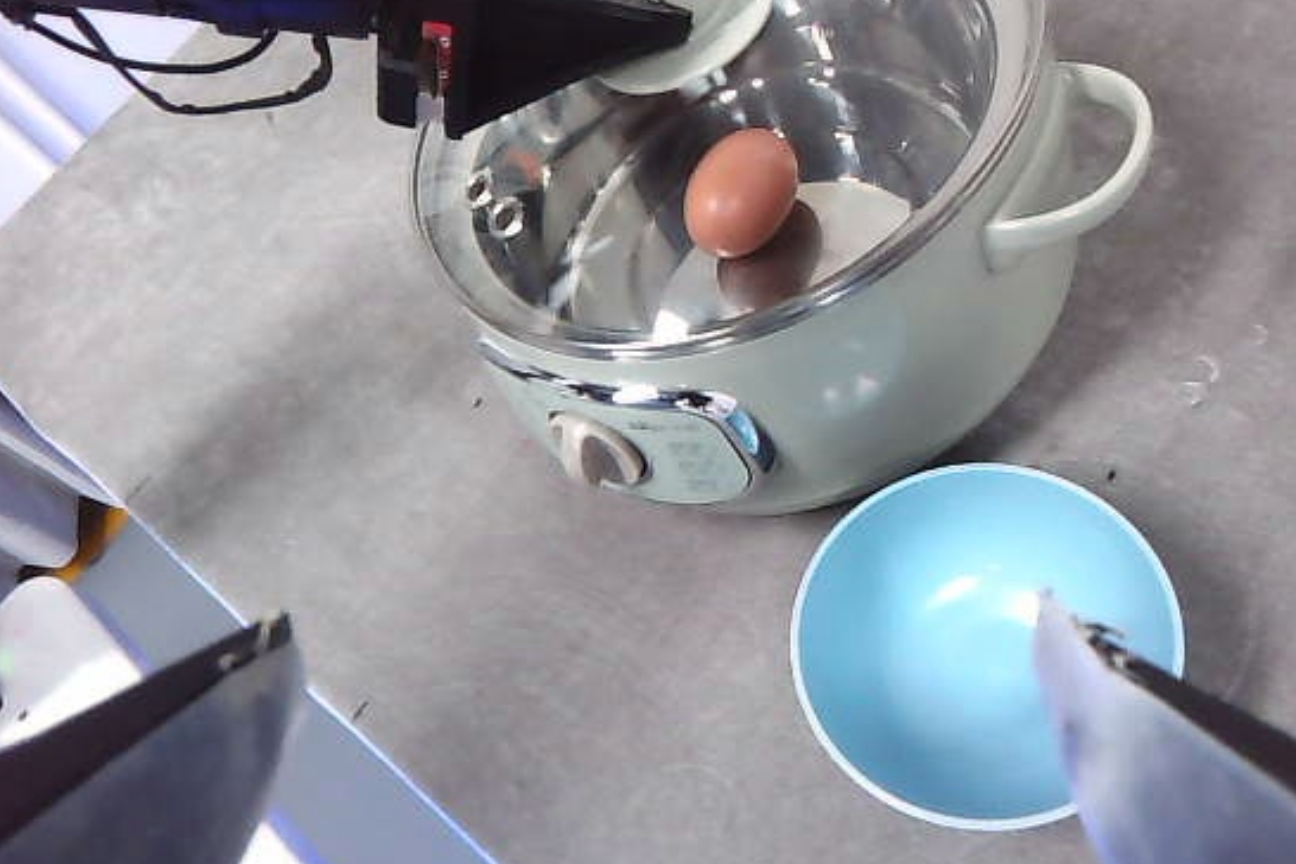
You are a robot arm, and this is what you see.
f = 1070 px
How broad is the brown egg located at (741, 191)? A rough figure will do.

4 cm

